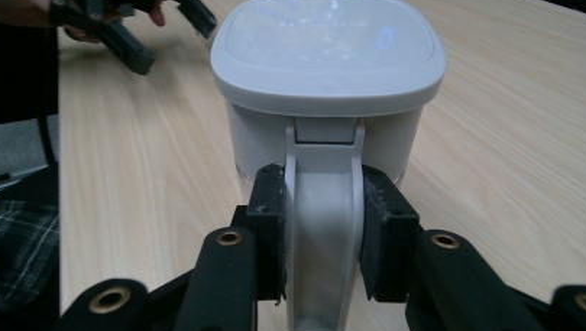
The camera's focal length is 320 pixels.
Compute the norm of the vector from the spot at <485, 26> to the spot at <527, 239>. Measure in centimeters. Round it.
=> Approx. 31 centimeters
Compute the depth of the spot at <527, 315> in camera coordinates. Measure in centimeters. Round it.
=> Approx. 5 centimeters
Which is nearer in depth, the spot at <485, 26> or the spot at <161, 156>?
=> The spot at <161, 156>
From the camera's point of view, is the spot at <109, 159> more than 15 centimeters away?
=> Yes
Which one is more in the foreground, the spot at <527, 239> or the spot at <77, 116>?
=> The spot at <527, 239>
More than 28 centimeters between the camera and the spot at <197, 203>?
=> No
